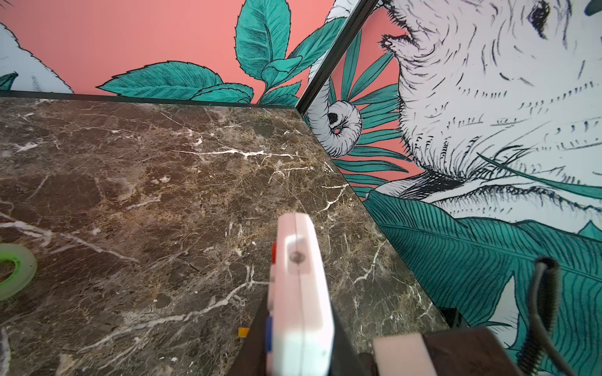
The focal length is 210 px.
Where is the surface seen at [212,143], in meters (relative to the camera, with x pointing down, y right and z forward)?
(-0.075, -0.173, 0.443)

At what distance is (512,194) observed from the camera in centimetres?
44.5

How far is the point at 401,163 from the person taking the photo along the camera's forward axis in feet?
1.922

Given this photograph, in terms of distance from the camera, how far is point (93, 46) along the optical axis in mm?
343

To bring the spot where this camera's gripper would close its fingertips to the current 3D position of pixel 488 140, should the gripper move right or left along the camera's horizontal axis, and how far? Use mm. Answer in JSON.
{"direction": "right", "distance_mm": 421}

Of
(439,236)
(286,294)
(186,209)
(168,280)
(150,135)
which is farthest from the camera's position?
(439,236)

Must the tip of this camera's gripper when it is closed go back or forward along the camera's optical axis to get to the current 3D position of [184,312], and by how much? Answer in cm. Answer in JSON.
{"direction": "forward", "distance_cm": 17.3}

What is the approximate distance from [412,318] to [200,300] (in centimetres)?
44.5

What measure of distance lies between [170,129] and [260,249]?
27.5 cm

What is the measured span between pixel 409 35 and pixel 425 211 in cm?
42.0

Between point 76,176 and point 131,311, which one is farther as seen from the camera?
point 76,176

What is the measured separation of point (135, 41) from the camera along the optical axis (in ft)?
1.213

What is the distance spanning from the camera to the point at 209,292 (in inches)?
11.51

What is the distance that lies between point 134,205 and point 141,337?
0.159m

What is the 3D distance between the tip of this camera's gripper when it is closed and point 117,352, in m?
0.252

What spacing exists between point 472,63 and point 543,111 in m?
0.152

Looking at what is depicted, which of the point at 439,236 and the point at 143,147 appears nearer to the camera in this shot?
the point at 143,147

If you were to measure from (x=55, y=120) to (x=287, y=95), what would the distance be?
0.539 meters

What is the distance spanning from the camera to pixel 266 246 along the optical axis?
0.377 metres

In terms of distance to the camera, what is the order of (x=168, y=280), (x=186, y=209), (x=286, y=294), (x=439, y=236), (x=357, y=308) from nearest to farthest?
1. (x=286, y=294)
2. (x=168, y=280)
3. (x=186, y=209)
4. (x=357, y=308)
5. (x=439, y=236)

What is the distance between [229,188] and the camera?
40.4 centimetres

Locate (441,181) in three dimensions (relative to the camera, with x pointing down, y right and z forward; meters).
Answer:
(0.001, 0.369, 0.529)

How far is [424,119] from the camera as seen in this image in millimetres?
531

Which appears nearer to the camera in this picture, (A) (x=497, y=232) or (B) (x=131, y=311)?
(B) (x=131, y=311)

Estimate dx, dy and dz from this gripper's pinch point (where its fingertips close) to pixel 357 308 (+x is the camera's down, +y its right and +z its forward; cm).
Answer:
(17.7, 12.1, 30.9)

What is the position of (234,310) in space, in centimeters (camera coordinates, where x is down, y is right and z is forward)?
(17.0, -8.5, 29.6)

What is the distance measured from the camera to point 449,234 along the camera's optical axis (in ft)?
1.762
